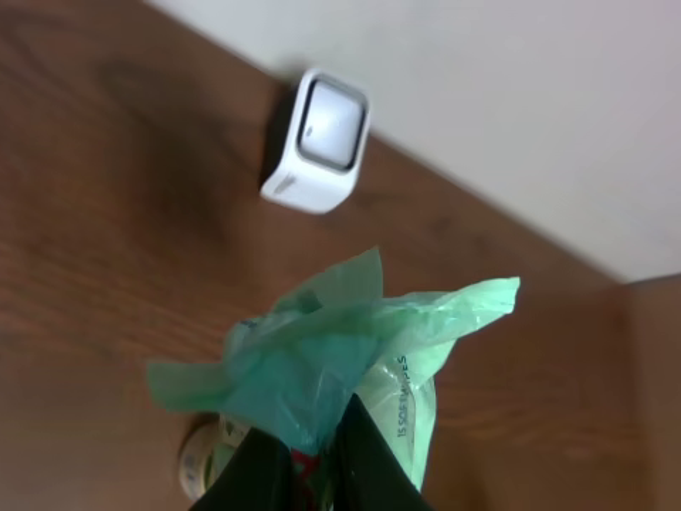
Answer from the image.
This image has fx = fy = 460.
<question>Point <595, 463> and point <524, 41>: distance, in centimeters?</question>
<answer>About 62.8 centimeters.</answer>
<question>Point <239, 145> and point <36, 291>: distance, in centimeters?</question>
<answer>About 23.6 centimeters.</answer>
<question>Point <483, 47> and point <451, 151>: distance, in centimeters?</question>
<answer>About 16.9 centimeters.</answer>
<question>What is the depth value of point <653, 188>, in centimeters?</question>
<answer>Roughly 64.7 centimeters.</answer>
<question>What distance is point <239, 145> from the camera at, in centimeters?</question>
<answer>I'd say 47.3 centimeters.</answer>
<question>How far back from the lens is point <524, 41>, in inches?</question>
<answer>The camera is 17.9 inches from point <524, 41>.</answer>
